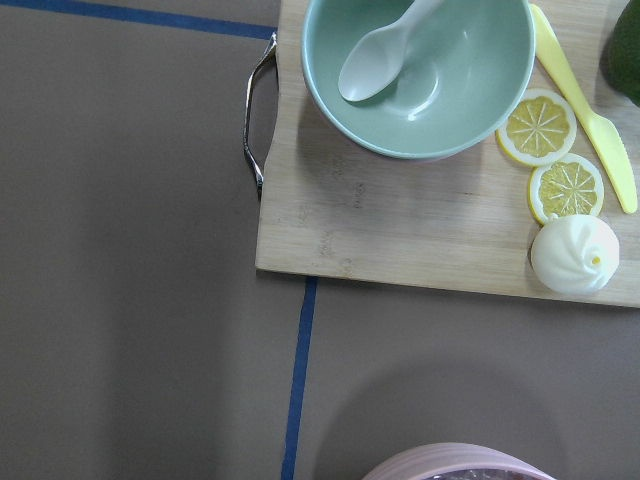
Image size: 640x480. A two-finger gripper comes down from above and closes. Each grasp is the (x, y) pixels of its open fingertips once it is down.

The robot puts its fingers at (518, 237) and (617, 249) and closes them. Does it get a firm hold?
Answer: Yes

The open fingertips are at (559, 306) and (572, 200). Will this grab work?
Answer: Yes

